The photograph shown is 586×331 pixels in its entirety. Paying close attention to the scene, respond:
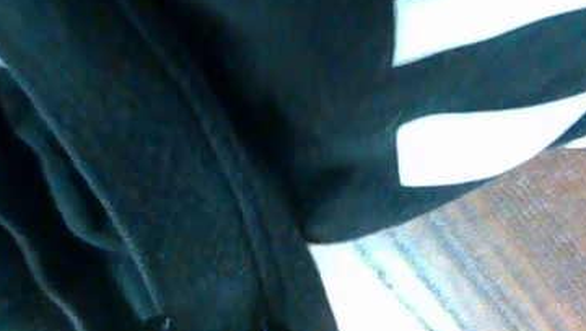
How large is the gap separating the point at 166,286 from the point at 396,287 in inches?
4.13

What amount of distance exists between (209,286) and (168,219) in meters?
0.013

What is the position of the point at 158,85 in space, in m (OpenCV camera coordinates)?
(-0.020, -0.012, 0.077)

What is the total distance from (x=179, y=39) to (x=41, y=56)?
0.021 m

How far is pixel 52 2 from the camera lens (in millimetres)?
70

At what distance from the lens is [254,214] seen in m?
0.086

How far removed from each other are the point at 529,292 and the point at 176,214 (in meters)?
0.131

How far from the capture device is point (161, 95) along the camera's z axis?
0.078 meters

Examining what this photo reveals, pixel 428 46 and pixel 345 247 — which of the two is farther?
pixel 345 247

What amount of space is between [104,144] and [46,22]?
0.063ft

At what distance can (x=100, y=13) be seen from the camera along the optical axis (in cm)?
7.2

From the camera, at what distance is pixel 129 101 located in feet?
0.248

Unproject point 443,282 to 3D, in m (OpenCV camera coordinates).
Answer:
(0.045, 0.036, 0.170)

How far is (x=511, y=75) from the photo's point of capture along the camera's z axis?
88 millimetres

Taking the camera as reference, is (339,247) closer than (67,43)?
No

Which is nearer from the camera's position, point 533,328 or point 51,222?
point 51,222

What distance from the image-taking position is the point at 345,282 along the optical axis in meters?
0.170

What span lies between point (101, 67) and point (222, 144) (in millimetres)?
22

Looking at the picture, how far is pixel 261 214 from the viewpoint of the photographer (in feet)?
0.286

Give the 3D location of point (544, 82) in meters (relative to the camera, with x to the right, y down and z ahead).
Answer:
(0.039, -0.013, 0.090)

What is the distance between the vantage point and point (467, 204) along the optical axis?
0.160 meters
